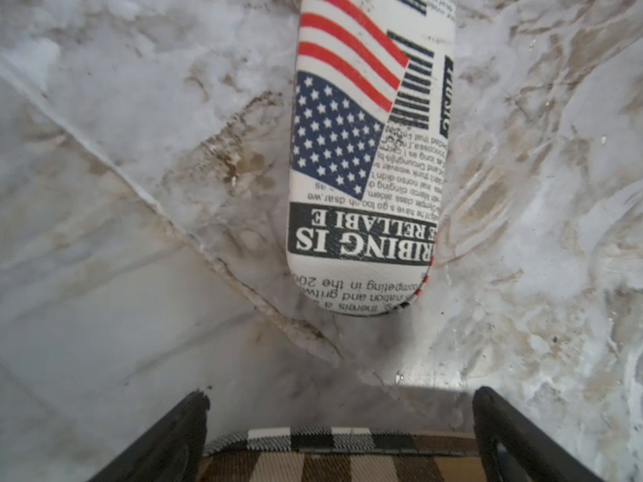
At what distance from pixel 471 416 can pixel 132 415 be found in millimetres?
149

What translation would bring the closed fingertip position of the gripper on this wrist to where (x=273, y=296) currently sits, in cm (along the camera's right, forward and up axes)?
(-2.6, 2.4, 3.1)

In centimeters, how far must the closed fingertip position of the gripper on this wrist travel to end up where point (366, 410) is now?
3.4

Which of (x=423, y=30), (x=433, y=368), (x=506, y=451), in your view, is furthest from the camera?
(x=433, y=368)

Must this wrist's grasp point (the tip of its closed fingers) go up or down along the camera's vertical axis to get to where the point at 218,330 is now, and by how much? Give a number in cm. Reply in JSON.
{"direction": "up", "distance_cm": 1.8}

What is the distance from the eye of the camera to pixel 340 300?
3.67 inches

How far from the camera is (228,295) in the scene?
0.116 meters

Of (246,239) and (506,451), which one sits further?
(246,239)

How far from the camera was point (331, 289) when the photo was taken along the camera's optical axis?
9.1 cm

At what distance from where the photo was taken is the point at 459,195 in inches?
4.93

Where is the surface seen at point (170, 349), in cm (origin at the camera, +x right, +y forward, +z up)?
(-6.1, 11.4, -4.2)

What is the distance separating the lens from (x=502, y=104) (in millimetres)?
128

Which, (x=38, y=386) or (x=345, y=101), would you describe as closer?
(x=345, y=101)

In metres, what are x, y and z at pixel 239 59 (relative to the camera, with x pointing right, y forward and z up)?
(-0.034, 0.118, 0.071)

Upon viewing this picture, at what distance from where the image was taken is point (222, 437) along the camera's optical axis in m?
0.114

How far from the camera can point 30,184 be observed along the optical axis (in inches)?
4.36

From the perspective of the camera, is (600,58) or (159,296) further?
(600,58)

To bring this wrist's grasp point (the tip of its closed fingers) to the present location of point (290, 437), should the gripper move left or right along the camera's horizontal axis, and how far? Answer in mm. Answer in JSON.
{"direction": "left", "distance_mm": 19}

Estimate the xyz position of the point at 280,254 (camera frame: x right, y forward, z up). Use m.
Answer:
(-0.017, 0.117, -0.006)

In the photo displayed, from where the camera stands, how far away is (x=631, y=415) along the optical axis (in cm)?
13.1

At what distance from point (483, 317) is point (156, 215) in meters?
0.152

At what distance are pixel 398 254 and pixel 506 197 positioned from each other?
7.6cm

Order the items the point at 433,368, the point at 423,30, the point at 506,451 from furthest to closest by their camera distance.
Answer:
the point at 433,368 → the point at 423,30 → the point at 506,451

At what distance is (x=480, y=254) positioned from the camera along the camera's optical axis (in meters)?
0.125

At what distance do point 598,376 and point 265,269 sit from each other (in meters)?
0.178

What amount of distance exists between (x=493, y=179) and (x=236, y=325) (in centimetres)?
13.5

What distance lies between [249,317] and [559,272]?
0.500ft
